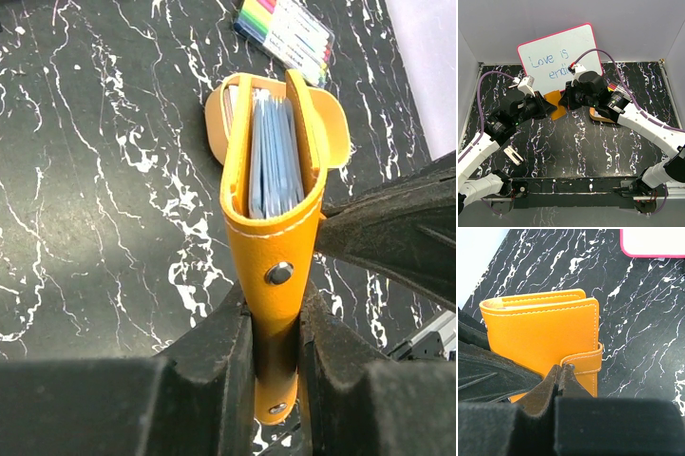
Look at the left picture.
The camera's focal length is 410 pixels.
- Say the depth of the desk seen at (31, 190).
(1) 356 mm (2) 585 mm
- 1
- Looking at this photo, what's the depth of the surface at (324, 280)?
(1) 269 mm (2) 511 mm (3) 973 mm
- 2
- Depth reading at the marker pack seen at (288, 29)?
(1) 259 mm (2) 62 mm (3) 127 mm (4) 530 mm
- 4
